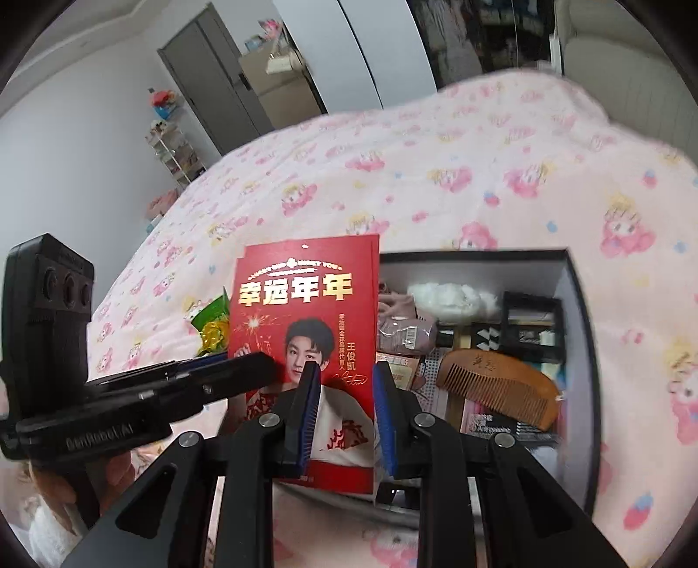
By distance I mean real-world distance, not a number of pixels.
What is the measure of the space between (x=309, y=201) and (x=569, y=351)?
50.7cm

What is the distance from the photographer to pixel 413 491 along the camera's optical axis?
0.16 m

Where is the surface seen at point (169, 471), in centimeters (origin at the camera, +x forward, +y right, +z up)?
(5.1, -4.8, -4.7)

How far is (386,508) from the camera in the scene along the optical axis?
16.5cm

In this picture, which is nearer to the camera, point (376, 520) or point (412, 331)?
point (376, 520)

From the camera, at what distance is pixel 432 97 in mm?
723

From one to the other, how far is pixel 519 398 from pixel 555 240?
219mm

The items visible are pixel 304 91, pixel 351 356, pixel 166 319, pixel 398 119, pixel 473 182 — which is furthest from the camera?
pixel 304 91

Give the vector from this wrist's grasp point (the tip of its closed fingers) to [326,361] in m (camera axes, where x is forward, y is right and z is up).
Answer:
(0.001, -0.011, 0.006)

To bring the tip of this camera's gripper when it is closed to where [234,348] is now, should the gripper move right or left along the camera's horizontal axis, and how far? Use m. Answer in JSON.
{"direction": "left", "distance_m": 0.067}

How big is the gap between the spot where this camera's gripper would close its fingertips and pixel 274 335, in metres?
0.04

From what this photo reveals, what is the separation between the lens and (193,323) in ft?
1.46

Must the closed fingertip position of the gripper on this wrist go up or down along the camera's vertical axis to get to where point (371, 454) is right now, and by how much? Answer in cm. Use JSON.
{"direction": "down", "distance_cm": 4.1}

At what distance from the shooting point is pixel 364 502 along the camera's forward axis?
0.18 meters

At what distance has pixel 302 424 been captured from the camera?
78 mm

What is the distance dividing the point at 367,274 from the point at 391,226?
0.30 metres

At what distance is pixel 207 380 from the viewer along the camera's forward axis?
104mm

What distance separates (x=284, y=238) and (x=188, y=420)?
36.5cm

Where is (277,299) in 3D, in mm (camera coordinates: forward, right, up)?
(147, -38, 0)

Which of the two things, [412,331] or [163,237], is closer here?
[412,331]

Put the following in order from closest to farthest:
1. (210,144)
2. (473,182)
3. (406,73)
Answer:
1. (473,182)
2. (406,73)
3. (210,144)

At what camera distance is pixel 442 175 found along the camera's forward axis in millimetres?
443

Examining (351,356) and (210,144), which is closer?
(351,356)

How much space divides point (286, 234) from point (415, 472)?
1.612 feet

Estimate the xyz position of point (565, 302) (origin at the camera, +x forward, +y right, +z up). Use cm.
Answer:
(19.5, 21.1, -0.3)

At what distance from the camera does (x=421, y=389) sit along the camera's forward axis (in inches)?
9.00

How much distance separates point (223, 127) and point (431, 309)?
9.632ft
